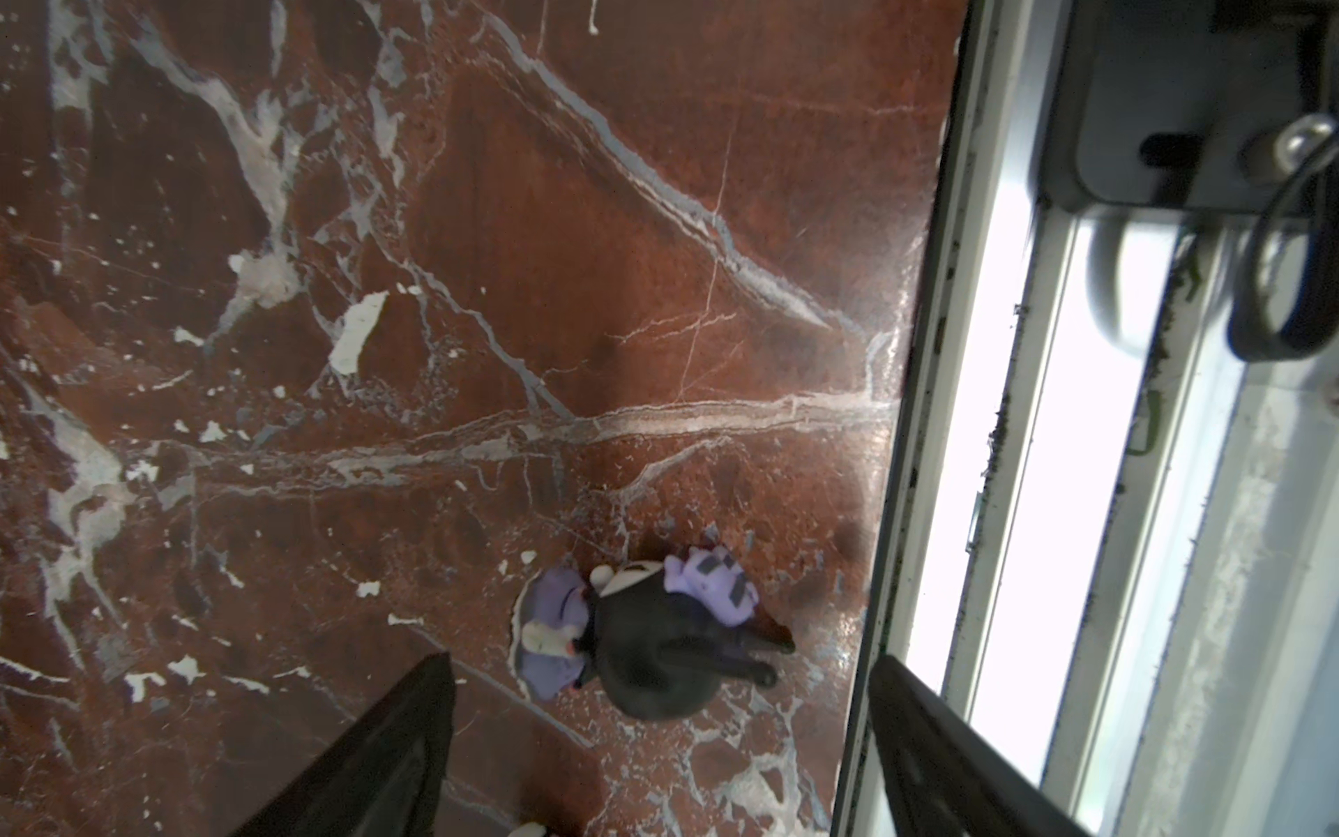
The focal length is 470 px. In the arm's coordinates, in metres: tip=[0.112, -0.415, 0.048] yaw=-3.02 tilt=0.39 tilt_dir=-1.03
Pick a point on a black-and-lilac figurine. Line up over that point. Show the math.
Black-and-lilac figurine: pixel (646, 646)
Spot straight below the gripper: (666, 674)
Error right in the image ≈ -0.004 m
Error up in the image ≈ 0.006 m
Image right, in the arm's axes = (cos(yaw), sin(yaw)) = (cos(-3.02), sin(-3.02)) = (-0.993, -0.121)
Image up, in the arm's axes = (-sin(yaw), cos(yaw)) = (0.121, -0.993)
Move = error right * image right + error up * image up = -0.004 * (-0.993, -0.121) + 0.006 * (0.121, -0.993) = (0.005, -0.005) m
Target = tip + move = (0.112, -0.415) + (0.005, -0.005) = (0.117, -0.420) m
Length of the move = sqrt(0.005^2 + (-0.005)^2) = 0.007 m
Already lined up (within 0.02 m)? 0.007 < 0.02, so yes
